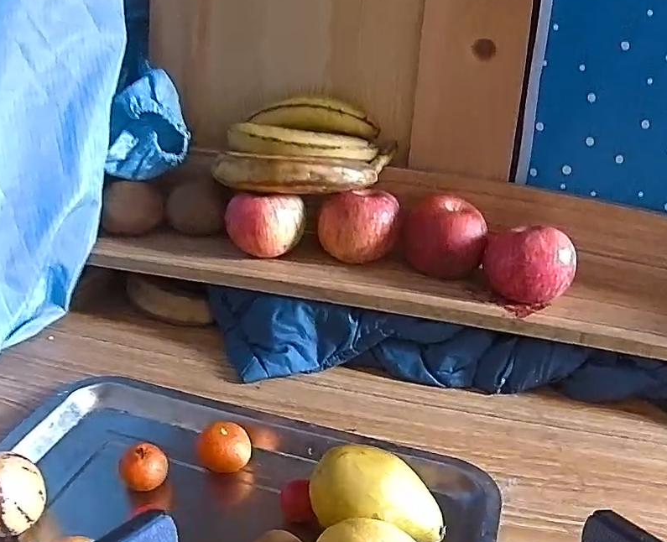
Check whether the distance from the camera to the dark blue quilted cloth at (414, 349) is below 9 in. No.
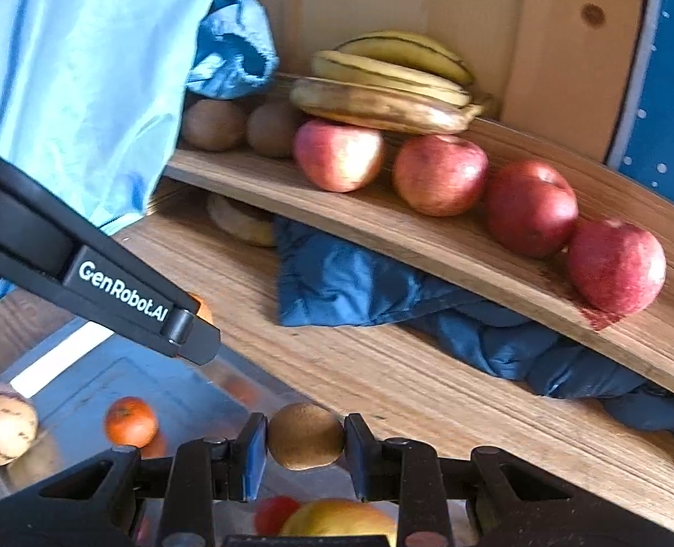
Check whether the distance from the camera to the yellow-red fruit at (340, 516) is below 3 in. No.
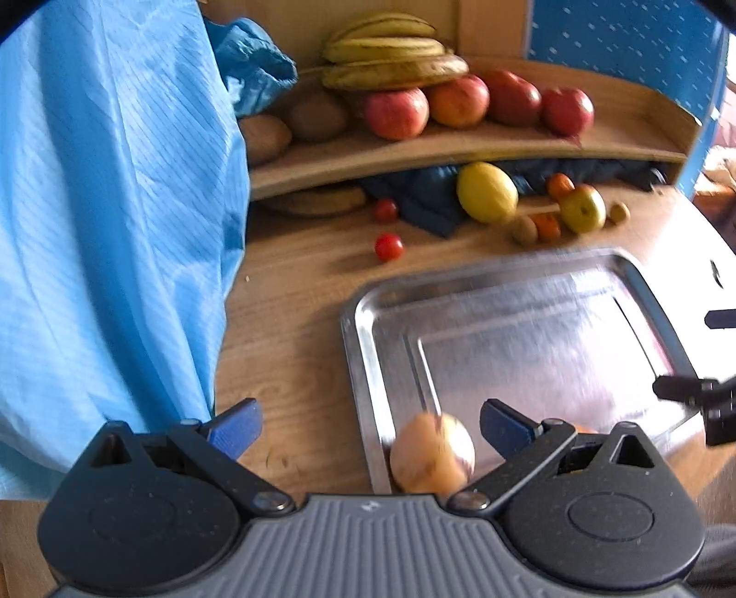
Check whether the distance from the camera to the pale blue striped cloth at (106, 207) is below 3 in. No.
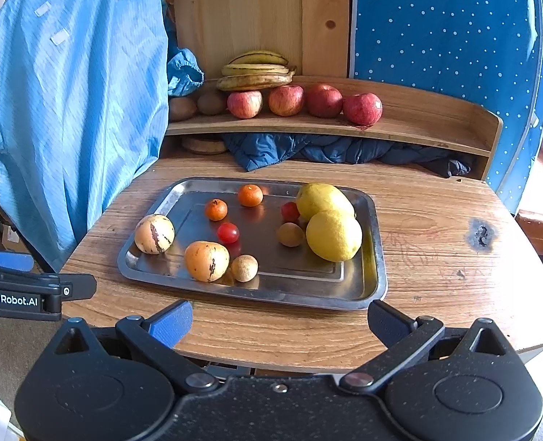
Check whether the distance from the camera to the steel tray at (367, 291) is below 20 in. Yes.
